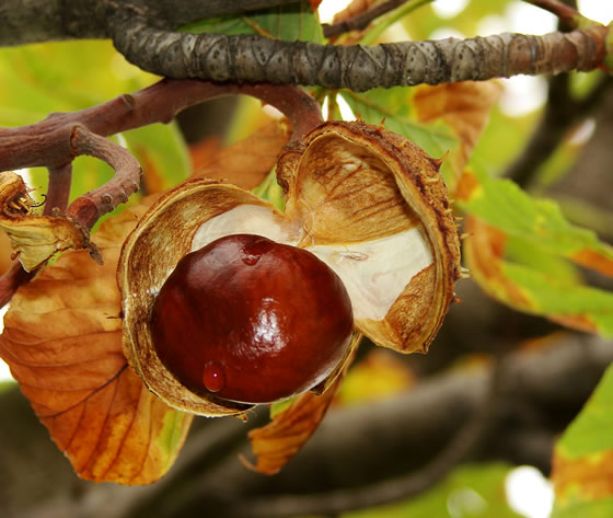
(1) depth from camera for the split husk at 324,218
Solution: 21.3 cm.
(2) Depth estimate for pixel 82,16, please.
Solution: 21.9 cm.
(3) The split husk at 324,218 to the brown chestnut seed at 252,320, how far?
Solution: 3.3 cm.
(4) From the camera, how far is the brown chestnut seed?
Solution: 18.7 cm.
